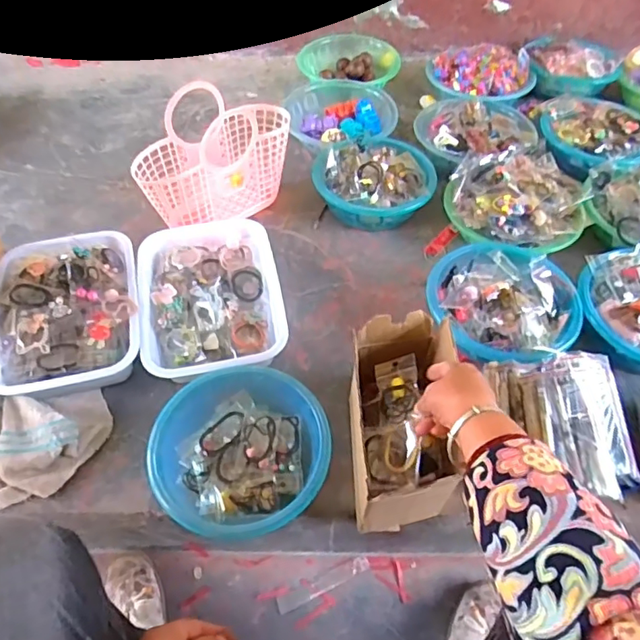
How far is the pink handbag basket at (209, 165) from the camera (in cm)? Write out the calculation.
Opposite edges: (132, 161), (284, 160)
Real size ≈ 26.8 cm
Apparent size = √((284 - 132)² + (161 - 160)²) = 152 px
Focal length ≈ 540 px
Depth = focal length · real size / apparent size = 540 · 26.8 / 152 = 95.2 cm
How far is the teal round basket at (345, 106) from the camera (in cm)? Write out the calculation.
Opposite edges: (290, 123), (397, 105)
Real size ≈ 23.3 cm
Apparent size = √((397 - 290)² + (123 - 105)²) = 109 px
Depth = focal length · real size / apparent size = 540 · 23.3 / 109 = 115.4 cm
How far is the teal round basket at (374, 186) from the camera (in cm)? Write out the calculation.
Opposite edges: (312, 182), (437, 182)
Real size ≈ 24.0 cm
Apparent size = 437 - 312 = 125 px
Depth = focal length · real size / apparent size = 540 · 24.0 / 125 = 103.7 cm
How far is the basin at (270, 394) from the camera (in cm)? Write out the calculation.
Opposite edges: (146, 452), (332, 452)
Real size ≈ 24.0 cm
Apparent size = 332 - 146 = 186 px
Depth = focal length · real size / apparent size = 540 · 24.0 / 186 = 69.7 cm
